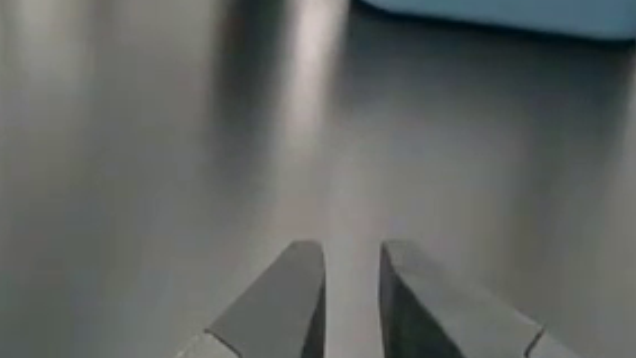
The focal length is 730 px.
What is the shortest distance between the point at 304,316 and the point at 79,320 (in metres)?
0.232

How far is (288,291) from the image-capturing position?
8.6 centimetres

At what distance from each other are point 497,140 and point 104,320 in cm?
26.2

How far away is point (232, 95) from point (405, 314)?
0.378 metres

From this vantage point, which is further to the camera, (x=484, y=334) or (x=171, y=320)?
(x=171, y=320)

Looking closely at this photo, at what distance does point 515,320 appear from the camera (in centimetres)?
7.8

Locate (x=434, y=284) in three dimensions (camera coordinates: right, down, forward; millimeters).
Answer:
(14, 13, 89)

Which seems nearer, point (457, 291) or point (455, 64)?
point (457, 291)

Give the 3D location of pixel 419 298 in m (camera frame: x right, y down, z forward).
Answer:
(0.011, 0.013, 0.084)

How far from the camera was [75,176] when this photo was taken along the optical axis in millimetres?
365

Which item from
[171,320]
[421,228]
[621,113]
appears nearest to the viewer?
[171,320]

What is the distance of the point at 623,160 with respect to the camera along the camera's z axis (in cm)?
44.4

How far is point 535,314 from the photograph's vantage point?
1.063 feet

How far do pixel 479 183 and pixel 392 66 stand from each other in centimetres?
14.4

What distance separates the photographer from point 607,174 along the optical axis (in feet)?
1.408

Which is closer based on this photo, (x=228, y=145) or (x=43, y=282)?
(x=43, y=282)

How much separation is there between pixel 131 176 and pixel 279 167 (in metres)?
0.078

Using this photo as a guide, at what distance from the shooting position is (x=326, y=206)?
371 mm

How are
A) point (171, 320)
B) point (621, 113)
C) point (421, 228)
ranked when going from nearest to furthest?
point (171, 320) < point (421, 228) < point (621, 113)

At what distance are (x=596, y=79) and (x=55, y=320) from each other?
417 mm

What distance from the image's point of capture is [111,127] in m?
0.407

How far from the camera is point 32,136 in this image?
389 millimetres

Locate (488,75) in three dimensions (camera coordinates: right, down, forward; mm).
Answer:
(122, -74, 523)
